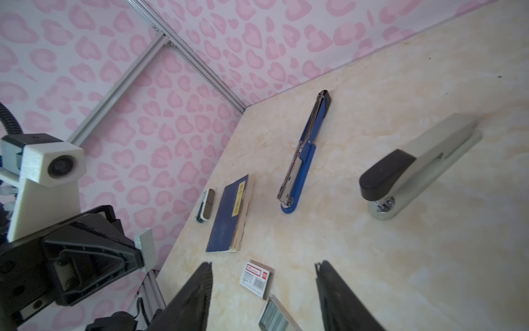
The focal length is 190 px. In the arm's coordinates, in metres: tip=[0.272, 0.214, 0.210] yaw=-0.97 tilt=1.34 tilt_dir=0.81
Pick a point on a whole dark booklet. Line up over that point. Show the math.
Whole dark booklet: pixel (229, 218)
Spot straight below the gripper: (386, 319)
Error right in the image ~ -0.278 m
Error up in the image ~ 0.219 m
Image right, in the arm's axes = (cos(yaw), sin(yaw)) = (cos(-0.97), sin(-0.97)) = (0.565, -0.825)
Image up, in the arm's axes = (-sin(yaw), cos(yaw)) = (0.825, 0.565)
Move = error right * image right + error up * image up = -0.278 * (0.565, -0.825) + 0.219 * (0.825, 0.565) = (0.024, 0.353) m
Target = tip + move = (0.272, 0.214) + (0.024, 0.353) = (0.296, 0.567) m
Length of the move = sqrt(0.024**2 + 0.353**2) = 0.354 m
Lined up before the move (within 0.02 m)? 0.354 >= 0.02, so no
